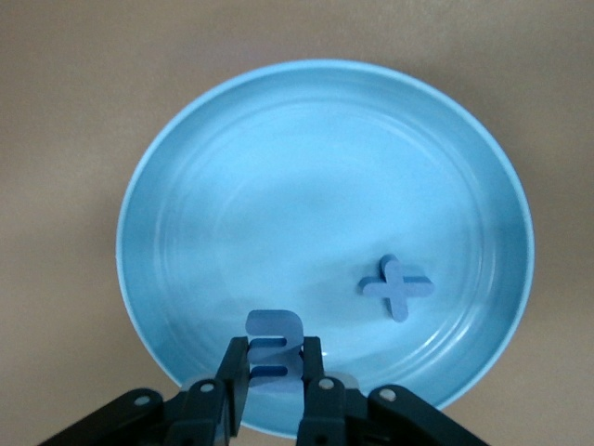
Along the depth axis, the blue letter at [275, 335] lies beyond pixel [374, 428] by 0.05m.
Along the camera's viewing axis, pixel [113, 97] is 0.18m out.
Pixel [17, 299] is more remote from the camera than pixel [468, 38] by 0.06m.
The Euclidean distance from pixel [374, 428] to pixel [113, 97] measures 0.18m.
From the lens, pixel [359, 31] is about 0.16m away.
